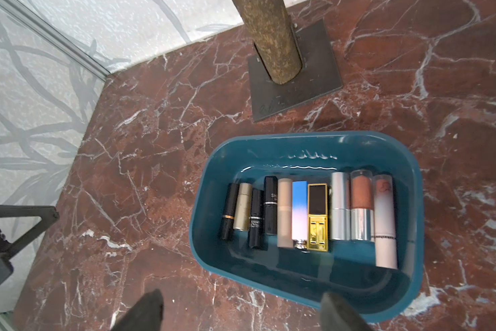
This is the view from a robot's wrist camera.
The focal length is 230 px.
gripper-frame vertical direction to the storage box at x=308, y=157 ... down
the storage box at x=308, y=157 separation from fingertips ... 0.236 metres
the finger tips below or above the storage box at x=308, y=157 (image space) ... below
